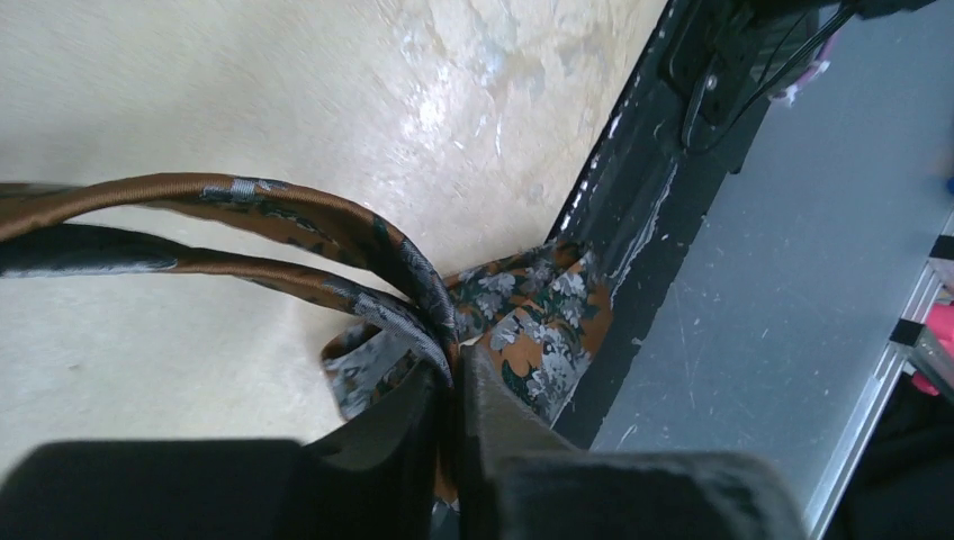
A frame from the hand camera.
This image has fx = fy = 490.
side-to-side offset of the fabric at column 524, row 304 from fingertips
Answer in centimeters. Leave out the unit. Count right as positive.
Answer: 3.0
